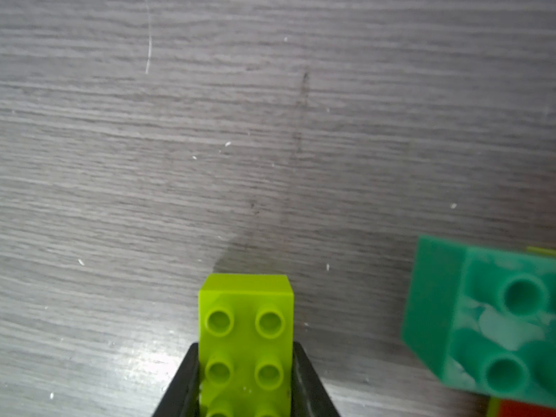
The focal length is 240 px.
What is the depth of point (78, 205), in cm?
10.5
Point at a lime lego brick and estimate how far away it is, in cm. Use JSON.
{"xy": [246, 303], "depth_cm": 7.4}
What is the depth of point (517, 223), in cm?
8.7
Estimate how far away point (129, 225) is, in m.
0.103
